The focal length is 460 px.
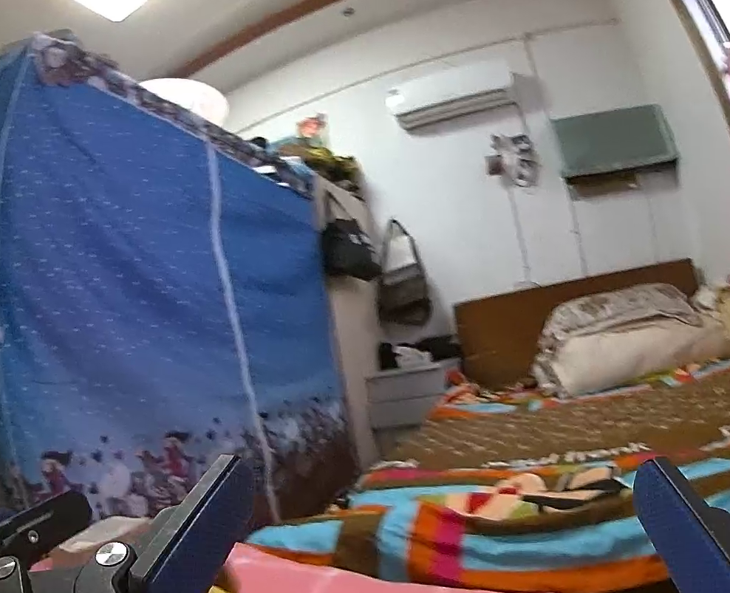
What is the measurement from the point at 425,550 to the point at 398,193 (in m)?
2.52

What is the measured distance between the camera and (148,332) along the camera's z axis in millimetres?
1076

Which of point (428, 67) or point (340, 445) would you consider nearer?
point (340, 445)

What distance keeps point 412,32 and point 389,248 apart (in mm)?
1664

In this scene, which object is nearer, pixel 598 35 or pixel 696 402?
pixel 696 402

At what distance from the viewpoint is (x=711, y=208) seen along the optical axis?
1.75 m

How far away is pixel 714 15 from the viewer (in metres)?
1.24

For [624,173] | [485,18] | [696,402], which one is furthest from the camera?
[485,18]

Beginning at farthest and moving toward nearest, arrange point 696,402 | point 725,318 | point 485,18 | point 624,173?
point 485,18
point 624,173
point 725,318
point 696,402

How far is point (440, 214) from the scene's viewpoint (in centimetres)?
274.6

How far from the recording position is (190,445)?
109.5cm

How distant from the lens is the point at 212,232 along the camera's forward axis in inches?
55.65

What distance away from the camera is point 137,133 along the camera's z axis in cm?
116.6

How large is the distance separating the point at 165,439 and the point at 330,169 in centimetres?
205.3

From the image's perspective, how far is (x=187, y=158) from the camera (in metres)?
1.37

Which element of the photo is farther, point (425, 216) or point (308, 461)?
point (425, 216)

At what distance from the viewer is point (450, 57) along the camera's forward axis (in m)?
2.80

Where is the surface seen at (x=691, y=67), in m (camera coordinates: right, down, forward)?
(1.446, -1.115, 1.504)

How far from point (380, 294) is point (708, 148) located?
2.00 m

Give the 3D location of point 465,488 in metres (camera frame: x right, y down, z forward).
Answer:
(0.190, 0.379, 0.827)

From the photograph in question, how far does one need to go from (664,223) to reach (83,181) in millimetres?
2711

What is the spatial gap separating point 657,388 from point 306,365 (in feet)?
4.42

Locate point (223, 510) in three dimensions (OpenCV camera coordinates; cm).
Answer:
(-3.5, 4.9, 9.5)
